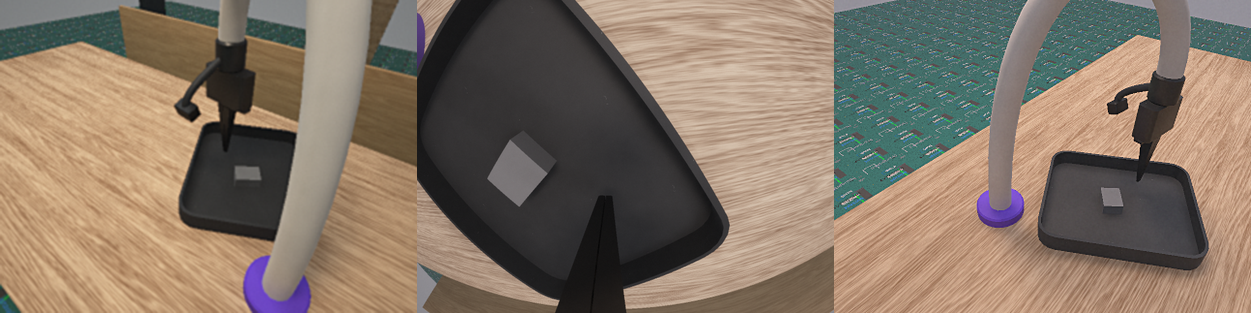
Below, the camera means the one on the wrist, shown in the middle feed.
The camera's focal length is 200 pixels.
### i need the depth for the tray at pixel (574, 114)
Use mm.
142 millimeters

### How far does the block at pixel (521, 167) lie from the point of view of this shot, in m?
0.137 meters

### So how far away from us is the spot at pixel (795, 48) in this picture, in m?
0.112 meters

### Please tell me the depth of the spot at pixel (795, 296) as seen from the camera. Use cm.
33.3 centimeters

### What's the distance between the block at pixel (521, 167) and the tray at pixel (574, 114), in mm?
57 millimeters

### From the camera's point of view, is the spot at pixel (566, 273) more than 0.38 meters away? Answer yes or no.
no

